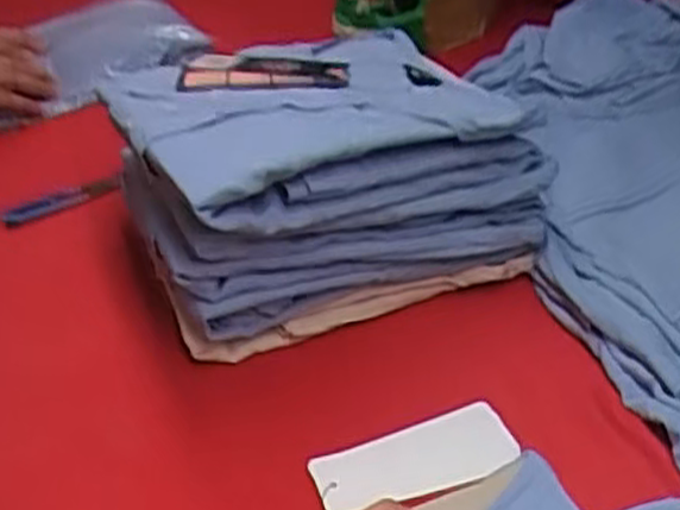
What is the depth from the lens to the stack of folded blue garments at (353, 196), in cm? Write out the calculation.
Edges: (137, 228), (524, 109)
Real size across the line of sight ≈ 27.8 cm
Size in pixels = √((524 - 137)² + (228 - 109)²) = 405 px
Focal length ≈ 910 px
Depth = focal length · real size / size in pixels = 910 · 27.8 / 405 = 62.5 cm
